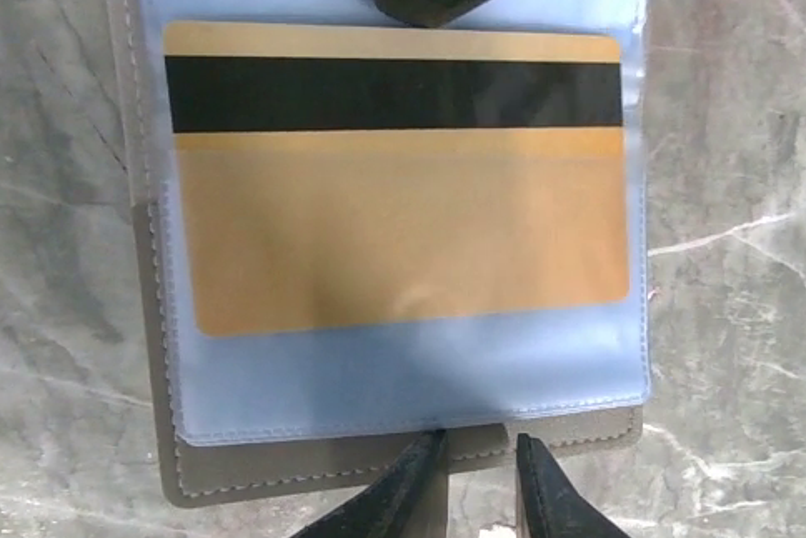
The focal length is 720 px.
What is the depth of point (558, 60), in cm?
14.1
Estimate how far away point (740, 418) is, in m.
0.204
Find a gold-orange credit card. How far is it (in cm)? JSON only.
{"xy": [402, 157], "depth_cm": 13.3}
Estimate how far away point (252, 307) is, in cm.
12.8
